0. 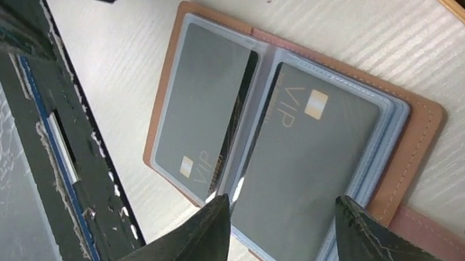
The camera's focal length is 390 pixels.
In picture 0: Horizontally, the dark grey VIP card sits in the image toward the right.
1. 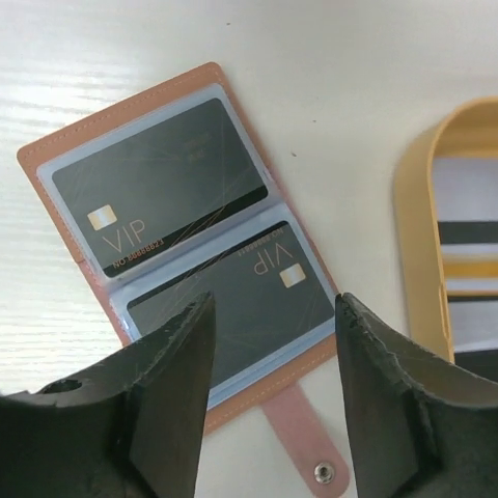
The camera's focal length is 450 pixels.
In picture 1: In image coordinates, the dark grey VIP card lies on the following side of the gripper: left.
